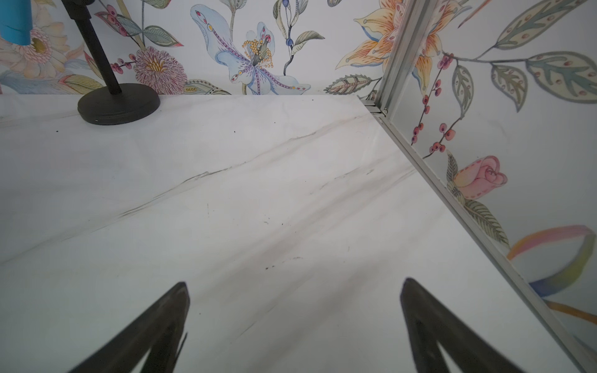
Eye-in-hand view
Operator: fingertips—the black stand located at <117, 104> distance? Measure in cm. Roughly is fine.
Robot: Approximately 39 cm.
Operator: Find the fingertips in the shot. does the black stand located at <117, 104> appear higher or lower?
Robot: Higher.
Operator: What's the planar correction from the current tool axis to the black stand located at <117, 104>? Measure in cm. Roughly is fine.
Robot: Left 27 cm and up 4 cm.
